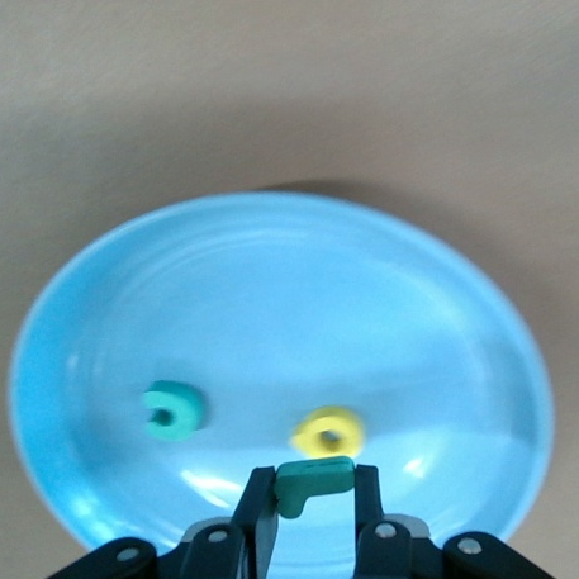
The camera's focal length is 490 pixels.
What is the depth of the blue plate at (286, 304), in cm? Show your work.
Actual span ≈ 18.6 cm
Opposite edges: (11, 378), (541, 361)
Apparent span = √((541 - 11)² + (378 - 361)²) = 530 px
Depth = focal length · actual span / apparent span = 490 · 18.6 / 530 = 17.2 cm
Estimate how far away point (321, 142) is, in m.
0.158
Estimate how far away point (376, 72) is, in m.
0.149
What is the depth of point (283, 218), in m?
0.166
